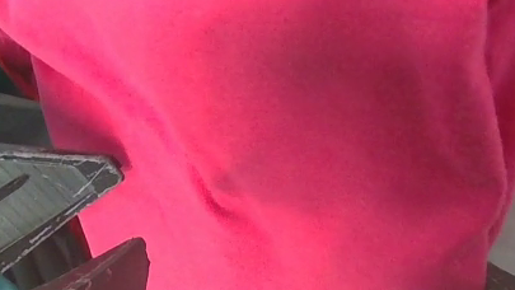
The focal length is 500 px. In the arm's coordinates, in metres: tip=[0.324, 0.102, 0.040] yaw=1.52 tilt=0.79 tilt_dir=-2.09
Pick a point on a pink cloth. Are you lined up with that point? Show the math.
Pink cloth: at (327, 70)
Spot straight below the gripper: (286, 241)
Gap right in the image ≈ 0.010 m
Gap up in the image ≈ 0.055 m
Image right, in the arm's axes = (cos(yaw), sin(yaw)) = (cos(1.52), sin(1.52)) = (0.051, 0.999)
Image up, in the arm's axes = (-sin(yaw), cos(yaw)) = (-0.999, 0.051)
Move = gap right × image right + gap up × image up = 0.010 × (0.051, 0.999) + 0.055 × (-0.999, 0.051) = (-0.054, 0.013) m
Goal = tip + move = (0.324, 0.102) + (-0.054, 0.013) = (0.270, 0.115) m
Length of the move = √((-0.054)² + 0.013²) = 0.056 m
Lined up (within 0.02 m)? 0.056 ≥ 0.02, so no
